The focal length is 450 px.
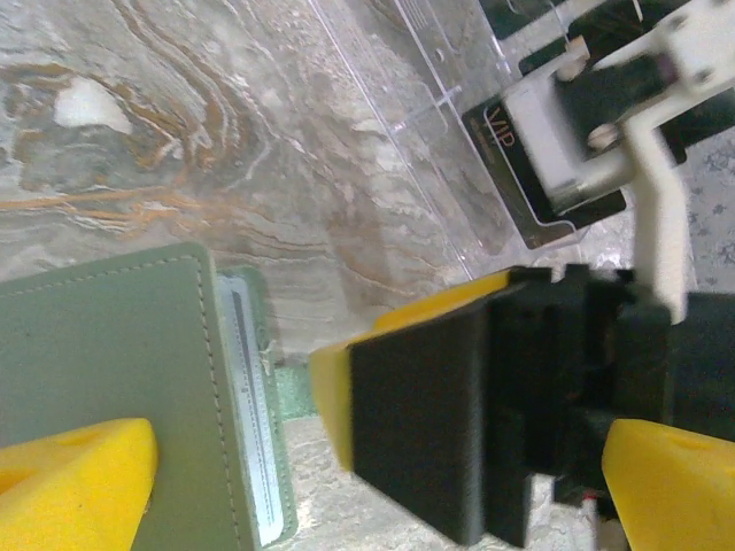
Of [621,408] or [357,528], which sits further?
[357,528]

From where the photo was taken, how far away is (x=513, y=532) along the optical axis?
0.106 m

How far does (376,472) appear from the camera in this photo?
11.7 centimetres

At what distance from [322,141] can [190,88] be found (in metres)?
0.059

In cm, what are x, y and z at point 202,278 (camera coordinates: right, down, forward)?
(-3.6, 0.0, 9.5)

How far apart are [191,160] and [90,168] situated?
3.3 cm

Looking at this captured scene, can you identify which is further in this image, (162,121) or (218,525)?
(162,121)

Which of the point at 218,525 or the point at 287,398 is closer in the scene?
the point at 218,525

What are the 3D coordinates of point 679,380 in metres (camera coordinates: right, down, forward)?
(0.076, 0.026, 0.111)

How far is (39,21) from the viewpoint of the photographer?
14.2 cm

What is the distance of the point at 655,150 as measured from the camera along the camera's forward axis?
11.1 centimetres

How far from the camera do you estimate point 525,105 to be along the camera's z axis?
0.401 feet

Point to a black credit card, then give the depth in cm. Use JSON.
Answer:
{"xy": [523, 172], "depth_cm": 25.2}

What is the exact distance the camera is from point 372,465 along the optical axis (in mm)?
117

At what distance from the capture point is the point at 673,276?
11.1cm

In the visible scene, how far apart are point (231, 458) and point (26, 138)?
11.8cm

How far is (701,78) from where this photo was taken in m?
0.106

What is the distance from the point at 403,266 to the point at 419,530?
0.128 m

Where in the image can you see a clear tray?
(419,93)
